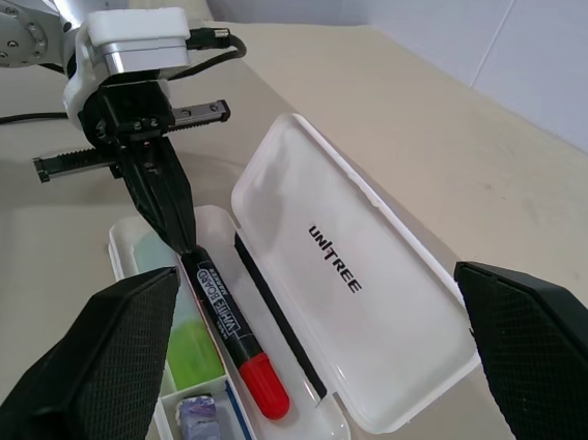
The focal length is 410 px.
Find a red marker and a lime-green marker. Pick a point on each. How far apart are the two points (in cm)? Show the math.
Red marker: pixel (251, 359), depth ≈ 21.9 cm
Lime-green marker: pixel (193, 359), depth ≈ 20.8 cm
Difference in the image plane ≈ 2.9 cm
Depth difference = 21.9 - 20.8 = 1.1 cm
Straight-line distance = √(difference in the image plane² + depth difference²) = √(2.9² + 1.1²) = 3.1 cm
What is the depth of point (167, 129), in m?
0.238
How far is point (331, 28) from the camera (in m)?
0.701
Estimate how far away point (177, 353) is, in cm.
21.0
